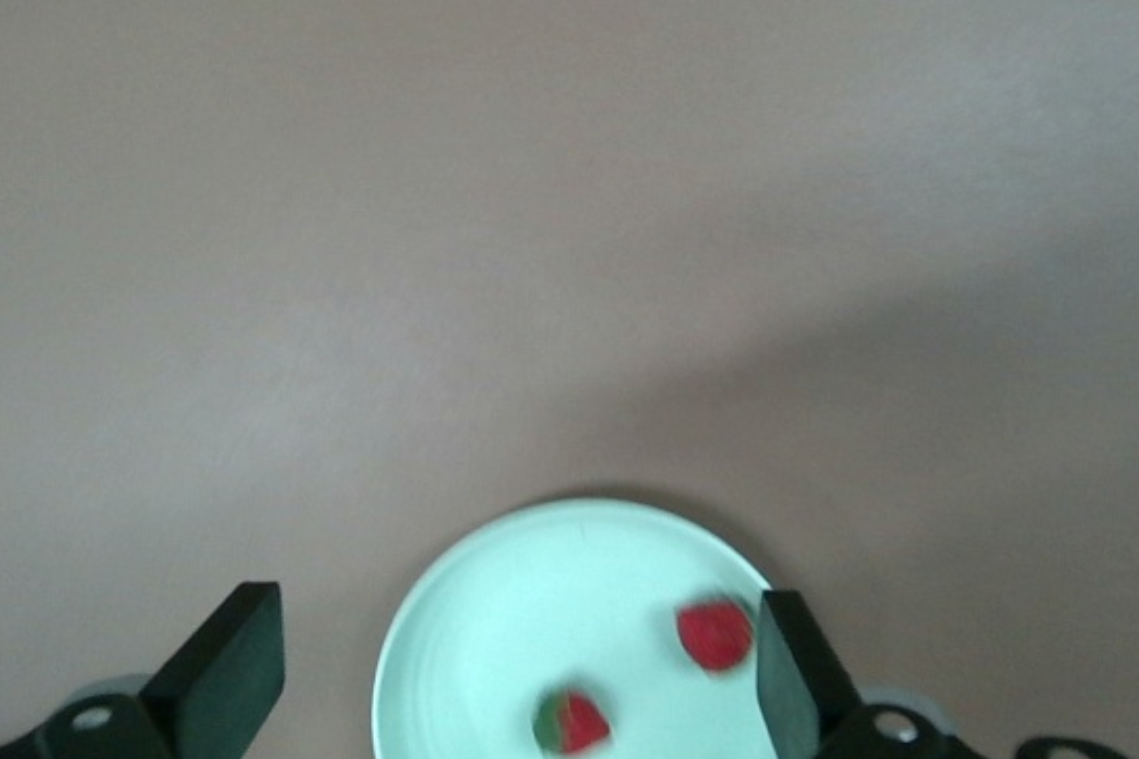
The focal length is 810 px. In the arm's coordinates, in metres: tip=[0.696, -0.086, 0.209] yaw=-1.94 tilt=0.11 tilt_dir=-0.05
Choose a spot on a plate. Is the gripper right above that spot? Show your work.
Plate: at (464, 655)
Spot straight below the gripper: (569, 470)
Error right in the picture ≈ -0.052 m
Error up in the picture ≈ -0.085 m
Picture right, in the arm's axes = (cos(yaw), sin(yaw)) = (cos(-1.94), sin(-1.94)) = (-0.361, -0.933)
Picture up, in the arm's axes = (-sin(yaw), cos(yaw)) = (0.933, -0.361)
Move = error right * picture right + error up * picture up = -0.052 * (-0.361, -0.933) + (-0.085) * (0.933, -0.361) = (-0.061, 0.079) m
Target = tip + move = (0.696, -0.086) + (-0.061, 0.079) = (0.635, -0.007) m
Length of the move = sqrt((-0.061)^2 + 0.079^2) = 0.100 m
Lined up (within 0.02 m)? 0.100 >= 0.02, so no
